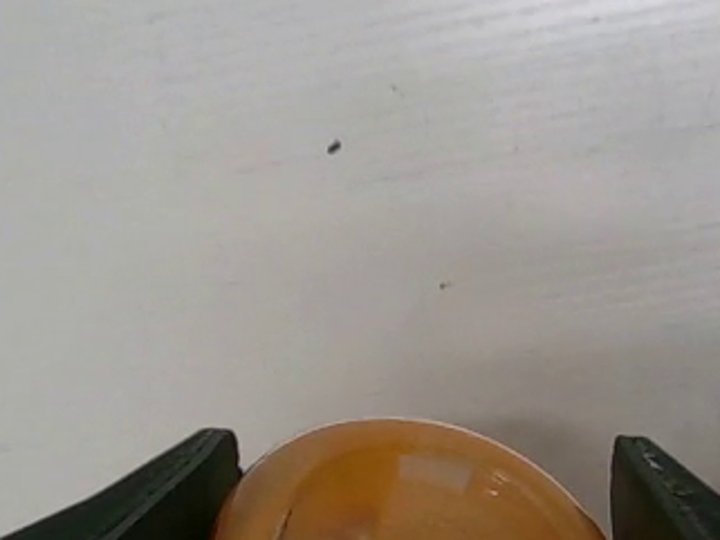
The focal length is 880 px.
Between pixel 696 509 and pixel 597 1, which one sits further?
pixel 597 1

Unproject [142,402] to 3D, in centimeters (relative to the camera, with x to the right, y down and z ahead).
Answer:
(-6.1, 3.8, 25.5)

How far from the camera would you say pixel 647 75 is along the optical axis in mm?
202

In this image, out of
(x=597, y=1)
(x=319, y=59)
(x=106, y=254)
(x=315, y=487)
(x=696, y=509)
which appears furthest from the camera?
(x=106, y=254)

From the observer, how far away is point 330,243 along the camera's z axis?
0.232 metres

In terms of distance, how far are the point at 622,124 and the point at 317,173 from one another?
0.252 feet

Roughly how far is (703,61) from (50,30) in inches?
6.59

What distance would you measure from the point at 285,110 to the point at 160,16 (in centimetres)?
4.1

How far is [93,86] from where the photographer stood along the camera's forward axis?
0.809 ft

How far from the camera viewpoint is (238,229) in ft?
0.785

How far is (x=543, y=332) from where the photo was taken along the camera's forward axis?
0.712ft

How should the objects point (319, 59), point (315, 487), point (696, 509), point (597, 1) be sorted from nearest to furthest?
point (696, 509), point (315, 487), point (597, 1), point (319, 59)

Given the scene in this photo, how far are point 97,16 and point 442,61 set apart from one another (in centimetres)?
9.3

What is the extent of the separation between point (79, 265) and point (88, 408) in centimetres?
4.2

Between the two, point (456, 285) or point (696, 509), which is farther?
point (456, 285)

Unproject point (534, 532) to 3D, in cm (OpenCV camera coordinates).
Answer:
(2.7, 4.0, 13.0)

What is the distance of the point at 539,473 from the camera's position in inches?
5.49

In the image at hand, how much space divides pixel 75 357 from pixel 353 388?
0.274ft

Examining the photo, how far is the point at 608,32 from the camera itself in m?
0.204

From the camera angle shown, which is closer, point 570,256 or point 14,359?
point 570,256

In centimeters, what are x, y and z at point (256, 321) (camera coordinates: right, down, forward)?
(-2.7, 1.4, 24.1)

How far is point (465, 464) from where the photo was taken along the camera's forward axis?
0.138m

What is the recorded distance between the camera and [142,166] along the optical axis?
24.5 centimetres
